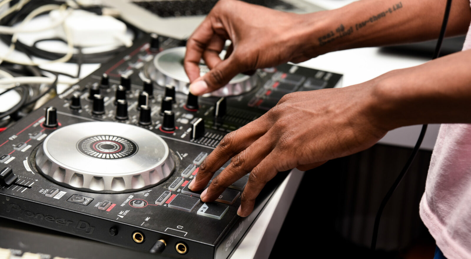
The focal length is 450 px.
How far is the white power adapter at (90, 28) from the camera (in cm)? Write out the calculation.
Endpoints: (49, 13), (131, 44)
True span ≈ 24.3 cm
Span in the image = √((131 - 49)² + (44 - 13)²) = 88 px
Depth = focal length · true span / span in the image = 450 · 24.3 / 88 = 124.3 cm
